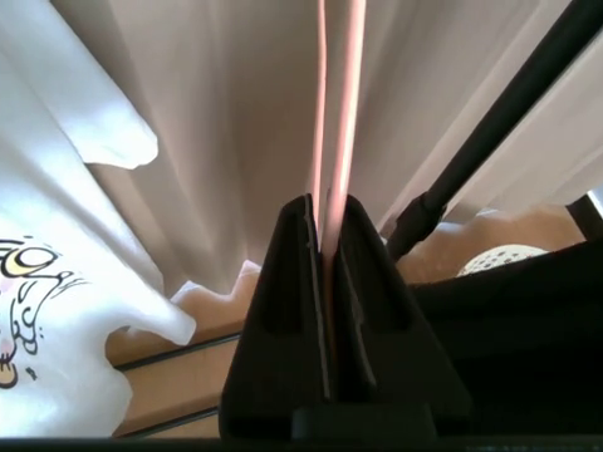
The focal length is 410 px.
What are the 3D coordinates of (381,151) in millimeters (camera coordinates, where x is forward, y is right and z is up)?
(721, 138, 130)

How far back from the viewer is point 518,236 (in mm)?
1361

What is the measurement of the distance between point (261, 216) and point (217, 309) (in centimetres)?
37.2

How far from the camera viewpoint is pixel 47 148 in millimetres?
332

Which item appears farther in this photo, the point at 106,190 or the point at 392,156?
the point at 392,156

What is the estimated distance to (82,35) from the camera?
0.314 m

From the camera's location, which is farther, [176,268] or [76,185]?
[176,268]

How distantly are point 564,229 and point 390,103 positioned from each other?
3.623 ft

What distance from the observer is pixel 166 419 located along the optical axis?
987 mm

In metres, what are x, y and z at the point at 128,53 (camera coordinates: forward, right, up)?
(0.341, -0.146, 0.146)

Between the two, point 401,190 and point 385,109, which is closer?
point 385,109

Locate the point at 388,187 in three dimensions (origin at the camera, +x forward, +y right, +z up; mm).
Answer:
(860, 180, 80)

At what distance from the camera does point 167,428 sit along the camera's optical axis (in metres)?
0.974

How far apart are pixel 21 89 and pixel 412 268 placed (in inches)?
44.68

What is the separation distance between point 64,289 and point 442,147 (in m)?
0.626

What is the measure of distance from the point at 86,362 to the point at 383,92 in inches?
22.60

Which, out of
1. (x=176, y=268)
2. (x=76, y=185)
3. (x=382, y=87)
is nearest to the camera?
(x=76, y=185)

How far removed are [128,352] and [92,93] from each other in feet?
2.695

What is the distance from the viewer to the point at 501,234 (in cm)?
135.7

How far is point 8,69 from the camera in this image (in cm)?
27.3

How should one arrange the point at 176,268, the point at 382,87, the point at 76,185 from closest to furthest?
the point at 76,185, the point at 382,87, the point at 176,268

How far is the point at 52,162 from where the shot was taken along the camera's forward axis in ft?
1.112

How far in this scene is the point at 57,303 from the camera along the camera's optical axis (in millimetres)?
451
